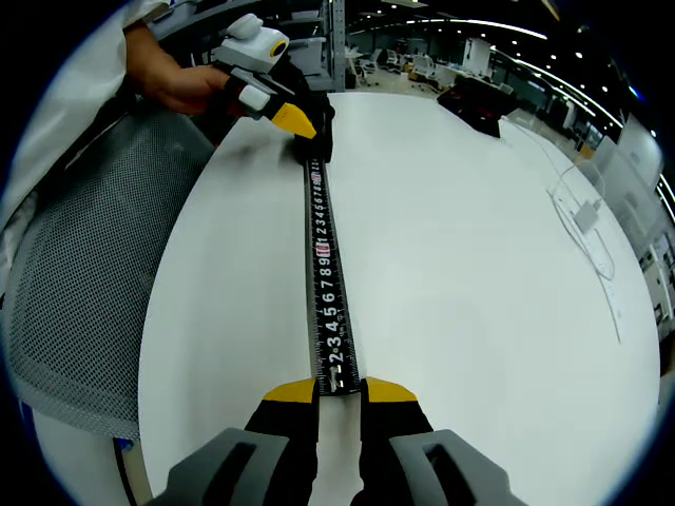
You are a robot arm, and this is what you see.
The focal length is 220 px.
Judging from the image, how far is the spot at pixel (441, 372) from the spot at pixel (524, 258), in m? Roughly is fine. About 0.15 meters.
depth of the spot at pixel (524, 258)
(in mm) Around 173 millimeters.
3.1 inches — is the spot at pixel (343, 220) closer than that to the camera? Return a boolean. false
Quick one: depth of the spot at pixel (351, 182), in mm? It's roughly 219 millimeters from the lens.
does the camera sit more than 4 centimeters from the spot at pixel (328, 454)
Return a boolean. true
